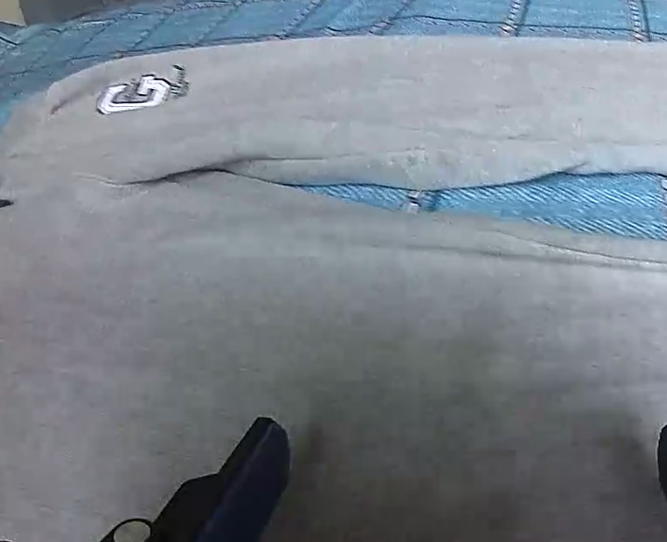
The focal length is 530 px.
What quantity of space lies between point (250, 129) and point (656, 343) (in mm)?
233

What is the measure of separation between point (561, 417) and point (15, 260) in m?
0.304

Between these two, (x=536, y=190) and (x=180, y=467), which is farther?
(x=536, y=190)

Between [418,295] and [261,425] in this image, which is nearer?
[261,425]

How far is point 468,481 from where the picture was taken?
124mm

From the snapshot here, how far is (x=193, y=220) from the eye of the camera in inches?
10.57

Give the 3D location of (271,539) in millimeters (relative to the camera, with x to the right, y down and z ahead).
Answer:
(-19, 68, 125)

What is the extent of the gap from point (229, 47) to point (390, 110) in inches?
9.33

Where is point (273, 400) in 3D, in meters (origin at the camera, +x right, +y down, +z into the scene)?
(-0.019, 0.039, 0.161)

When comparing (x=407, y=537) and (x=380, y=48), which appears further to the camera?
(x=380, y=48)

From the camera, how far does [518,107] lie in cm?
31.1

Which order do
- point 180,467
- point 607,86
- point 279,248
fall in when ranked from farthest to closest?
point 607,86, point 279,248, point 180,467

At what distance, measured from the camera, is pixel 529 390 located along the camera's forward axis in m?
0.141

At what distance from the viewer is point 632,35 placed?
1.354 ft

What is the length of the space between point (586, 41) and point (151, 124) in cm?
37.0

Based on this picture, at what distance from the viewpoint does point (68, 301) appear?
23.4cm

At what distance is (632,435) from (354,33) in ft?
1.594

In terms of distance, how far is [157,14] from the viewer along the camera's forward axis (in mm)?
730

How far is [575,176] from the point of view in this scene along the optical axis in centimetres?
24.8

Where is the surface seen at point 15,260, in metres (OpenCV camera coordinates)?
(-0.197, -0.007, 0.284)

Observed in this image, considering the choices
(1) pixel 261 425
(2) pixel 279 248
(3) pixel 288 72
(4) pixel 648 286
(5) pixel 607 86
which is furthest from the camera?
(3) pixel 288 72

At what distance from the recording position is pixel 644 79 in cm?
32.0

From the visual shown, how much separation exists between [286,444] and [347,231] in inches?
4.94
